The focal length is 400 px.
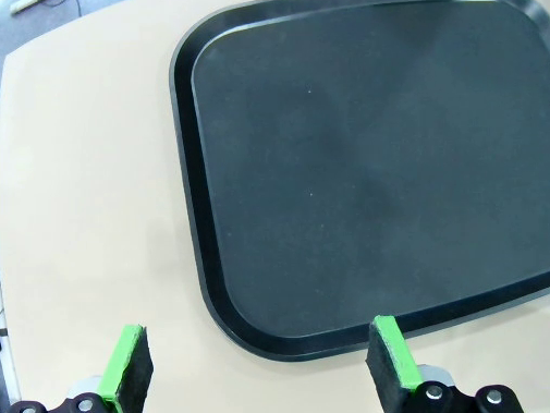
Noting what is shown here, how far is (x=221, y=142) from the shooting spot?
276 mm

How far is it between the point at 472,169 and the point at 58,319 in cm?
32.9

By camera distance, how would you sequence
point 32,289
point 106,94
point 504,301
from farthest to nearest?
point 106,94 → point 32,289 → point 504,301

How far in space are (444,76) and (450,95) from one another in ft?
0.053

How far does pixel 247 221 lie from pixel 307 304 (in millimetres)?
68

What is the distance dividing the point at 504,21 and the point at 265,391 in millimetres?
362

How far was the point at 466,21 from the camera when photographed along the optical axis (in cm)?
28.5

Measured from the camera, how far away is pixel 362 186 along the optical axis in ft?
0.862

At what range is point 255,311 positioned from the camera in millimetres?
251

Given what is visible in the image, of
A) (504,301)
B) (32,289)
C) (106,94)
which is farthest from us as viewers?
(106,94)

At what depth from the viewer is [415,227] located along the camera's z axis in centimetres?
25.4

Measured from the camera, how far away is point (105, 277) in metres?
0.267

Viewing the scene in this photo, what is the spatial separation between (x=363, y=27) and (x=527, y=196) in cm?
18.1

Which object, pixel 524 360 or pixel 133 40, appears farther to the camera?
pixel 133 40

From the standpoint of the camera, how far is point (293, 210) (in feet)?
0.861

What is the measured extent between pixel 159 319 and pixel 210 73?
0.610 ft

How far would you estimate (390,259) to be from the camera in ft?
0.825

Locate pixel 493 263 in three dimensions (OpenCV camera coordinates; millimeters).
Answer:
(154, 38, 245)

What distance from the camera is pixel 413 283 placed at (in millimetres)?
247

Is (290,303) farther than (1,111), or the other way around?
(1,111)

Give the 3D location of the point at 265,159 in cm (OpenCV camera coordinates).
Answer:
(-0.7, -3.2, 27.1)

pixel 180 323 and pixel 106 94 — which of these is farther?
pixel 106 94

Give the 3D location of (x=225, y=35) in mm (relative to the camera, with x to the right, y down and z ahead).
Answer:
(-38, -137, 295)
